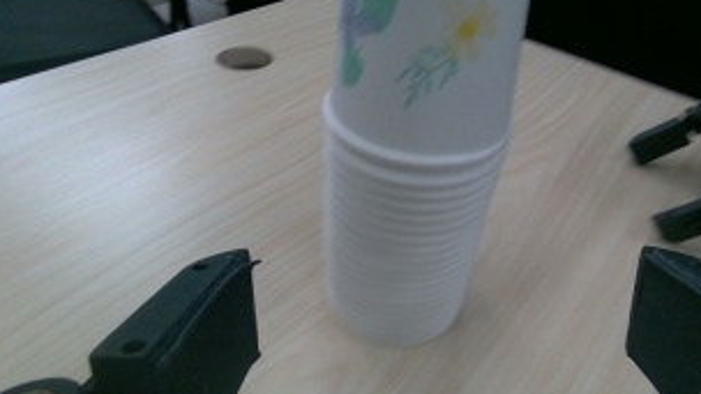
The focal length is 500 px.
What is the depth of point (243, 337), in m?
0.091
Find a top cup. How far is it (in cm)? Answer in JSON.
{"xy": [432, 19], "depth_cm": 14.4}
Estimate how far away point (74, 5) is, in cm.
104.3
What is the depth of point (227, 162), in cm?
33.8
